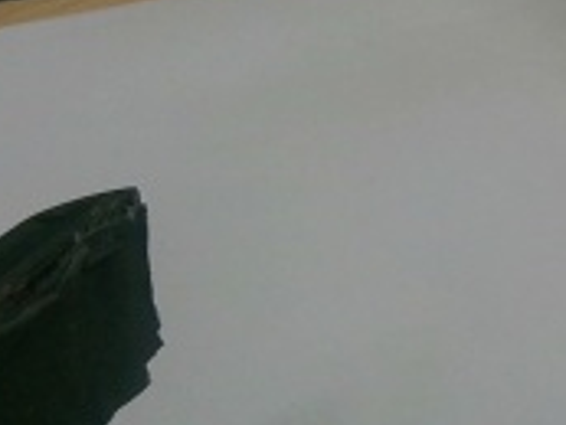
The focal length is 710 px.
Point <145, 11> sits 393 millimetres from the camera.
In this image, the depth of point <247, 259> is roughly 226 millimetres.
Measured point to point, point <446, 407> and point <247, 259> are 81 millimetres apart.
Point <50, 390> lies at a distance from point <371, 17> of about 305 millimetres.
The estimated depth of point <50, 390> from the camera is 76 millimetres.
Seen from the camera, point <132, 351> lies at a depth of 90 millimetres.
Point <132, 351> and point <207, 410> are 101 millimetres apart.
